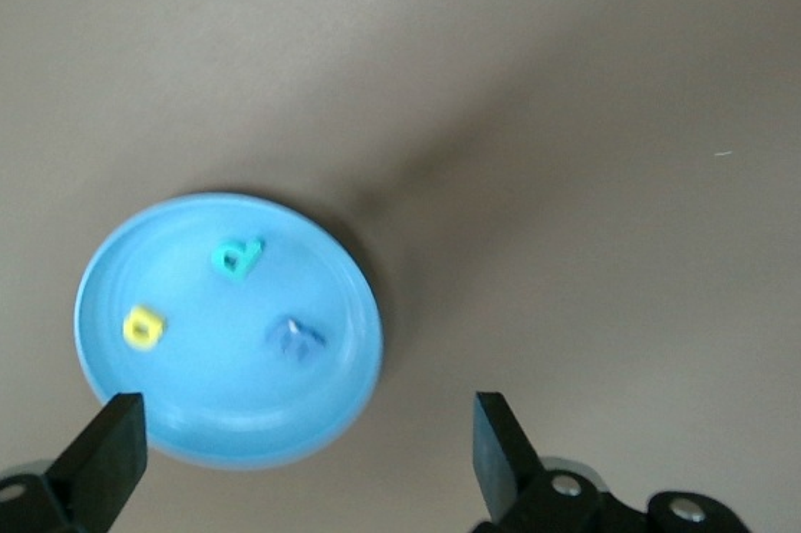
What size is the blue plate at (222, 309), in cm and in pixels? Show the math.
Actual size ≈ 19.9 cm
Edges: (75, 331), (380, 331)
Size in pixels = 380 - 75 = 305 px
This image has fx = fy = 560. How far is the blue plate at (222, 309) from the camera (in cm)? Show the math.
Distance from the camera = focal length * actual size / size in pixels = 560 * 19.9 / 305 = 36.5 cm
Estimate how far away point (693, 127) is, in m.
0.355
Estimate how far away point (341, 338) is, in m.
0.383
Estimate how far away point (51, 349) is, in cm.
39.3
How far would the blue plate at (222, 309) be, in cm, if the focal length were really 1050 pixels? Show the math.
Distance from the camera = focal length * actual size / size in pixels = 1050 * 19.9 / 305 = 68.5 cm
